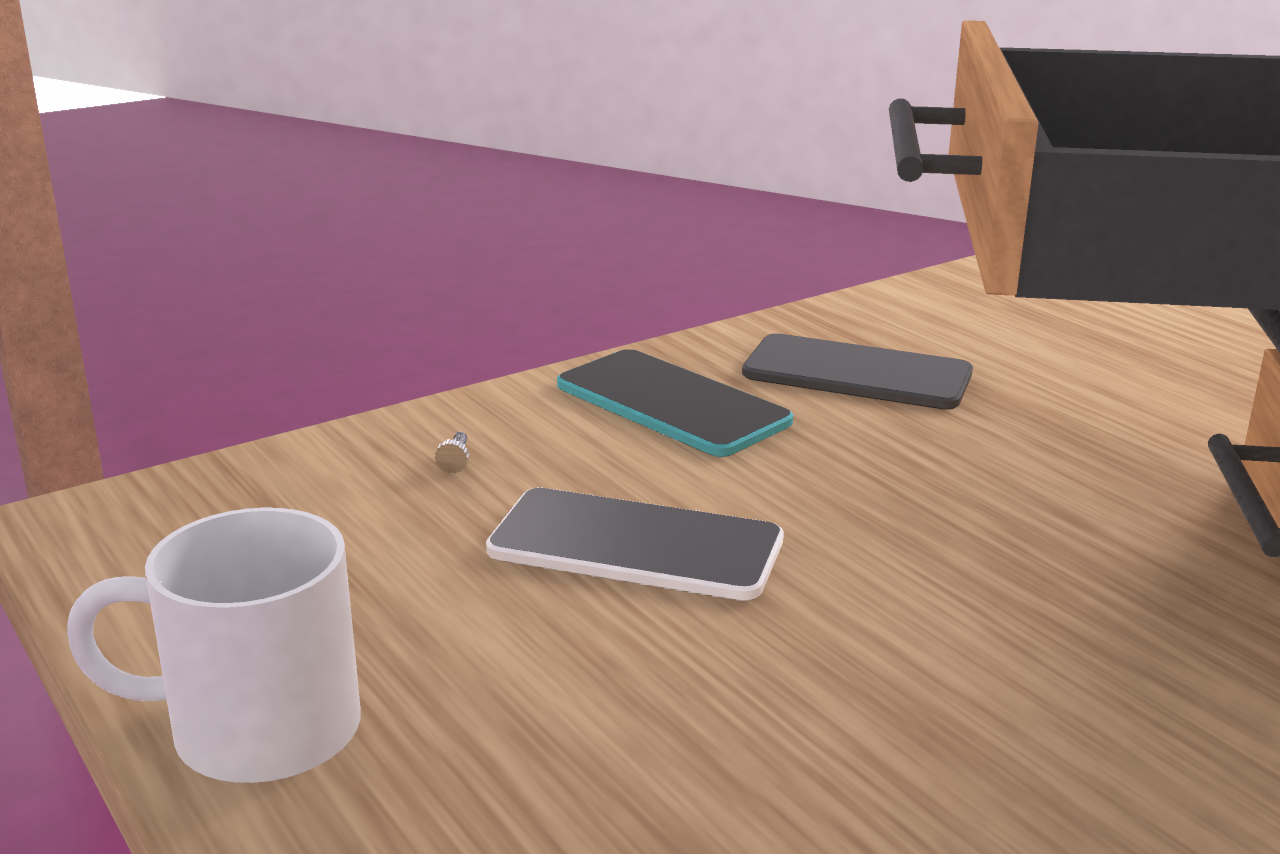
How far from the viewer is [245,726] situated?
56.0 cm

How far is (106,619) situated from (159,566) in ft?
0.410

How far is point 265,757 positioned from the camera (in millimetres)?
568

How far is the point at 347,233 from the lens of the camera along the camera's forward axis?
3.591m

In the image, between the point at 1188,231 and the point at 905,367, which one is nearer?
the point at 1188,231

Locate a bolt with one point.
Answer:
(453, 454)

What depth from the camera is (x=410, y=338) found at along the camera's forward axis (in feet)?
9.737

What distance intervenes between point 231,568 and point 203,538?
0.068 ft

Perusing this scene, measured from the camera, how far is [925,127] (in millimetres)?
3659

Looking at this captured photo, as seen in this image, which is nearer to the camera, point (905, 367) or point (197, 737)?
point (197, 737)

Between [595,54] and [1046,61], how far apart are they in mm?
3460

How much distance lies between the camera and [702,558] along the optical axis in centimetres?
71.5

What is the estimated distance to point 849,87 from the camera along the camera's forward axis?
3718 mm

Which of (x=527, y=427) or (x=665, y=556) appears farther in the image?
(x=527, y=427)

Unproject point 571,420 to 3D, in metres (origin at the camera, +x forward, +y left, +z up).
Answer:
(0.877, 0.042, 0.004)

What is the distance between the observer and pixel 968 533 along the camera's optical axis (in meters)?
0.756

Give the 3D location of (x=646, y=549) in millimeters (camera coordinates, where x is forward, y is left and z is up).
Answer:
(722, -3, -62)

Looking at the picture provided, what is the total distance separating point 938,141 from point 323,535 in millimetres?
3282
